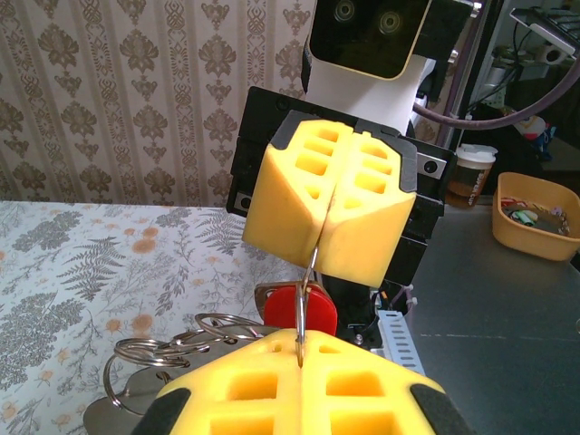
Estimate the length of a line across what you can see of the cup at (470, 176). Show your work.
Real span ≈ 14.4 cm
Opposite edges: (463, 208), (478, 145)
Span in pixels = √((478 − 463)² + (208 − 145)²) = 65 px
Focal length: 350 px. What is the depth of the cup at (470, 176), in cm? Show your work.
Depth = focal length × real span / span in pixels = 350 × 14.4 / 65 = 77.5 cm
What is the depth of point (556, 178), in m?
1.09
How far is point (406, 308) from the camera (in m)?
0.57
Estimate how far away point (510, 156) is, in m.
1.05
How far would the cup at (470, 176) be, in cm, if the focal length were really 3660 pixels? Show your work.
Depth = focal length × real span / span in pixels = 3660 × 14.4 / 65 = 810.8 cm
